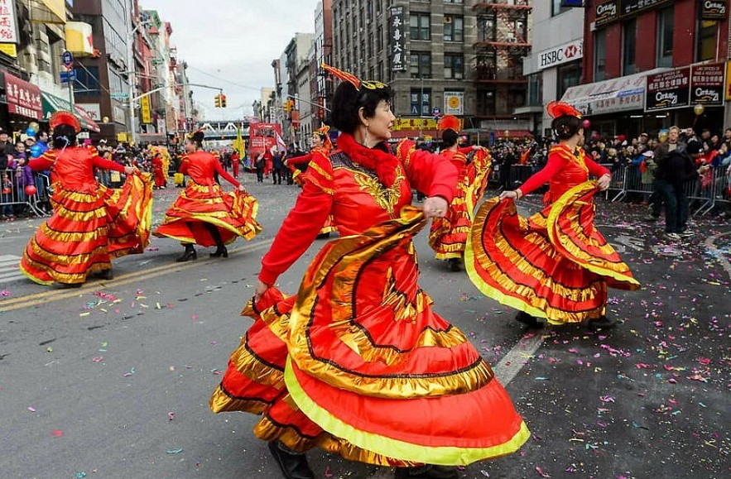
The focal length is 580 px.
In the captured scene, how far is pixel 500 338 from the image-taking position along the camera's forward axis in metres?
5.00

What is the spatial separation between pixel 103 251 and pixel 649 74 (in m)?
20.2

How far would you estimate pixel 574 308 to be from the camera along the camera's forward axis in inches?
191

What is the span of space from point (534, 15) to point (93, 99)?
31.4 m

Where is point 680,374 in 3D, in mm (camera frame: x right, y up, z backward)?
(2268, -970, -4188)

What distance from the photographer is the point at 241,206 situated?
8859 mm

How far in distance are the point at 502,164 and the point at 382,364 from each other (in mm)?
21107

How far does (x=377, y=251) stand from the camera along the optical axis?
2.45m

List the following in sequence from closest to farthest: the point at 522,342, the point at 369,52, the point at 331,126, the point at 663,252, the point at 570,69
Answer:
the point at 331,126 → the point at 522,342 → the point at 663,252 → the point at 570,69 → the point at 369,52

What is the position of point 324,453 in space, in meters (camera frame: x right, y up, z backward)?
(-0.22, -1.16, -3.14)

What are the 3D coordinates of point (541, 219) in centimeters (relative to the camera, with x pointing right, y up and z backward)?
(161, 18, -531)

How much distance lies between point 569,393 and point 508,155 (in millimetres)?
19002

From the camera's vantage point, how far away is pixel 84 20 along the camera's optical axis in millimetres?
42062

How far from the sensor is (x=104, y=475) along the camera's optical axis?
297 centimetres

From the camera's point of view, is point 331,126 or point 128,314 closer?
point 331,126

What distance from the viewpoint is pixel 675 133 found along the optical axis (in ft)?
33.1

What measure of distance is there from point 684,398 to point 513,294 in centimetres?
146

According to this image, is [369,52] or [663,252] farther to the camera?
[369,52]

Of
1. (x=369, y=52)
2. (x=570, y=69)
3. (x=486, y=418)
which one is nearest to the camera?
(x=486, y=418)

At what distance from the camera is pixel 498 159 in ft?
77.9

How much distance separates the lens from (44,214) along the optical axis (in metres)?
14.9

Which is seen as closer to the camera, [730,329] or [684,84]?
[730,329]

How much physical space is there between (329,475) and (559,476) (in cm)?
115
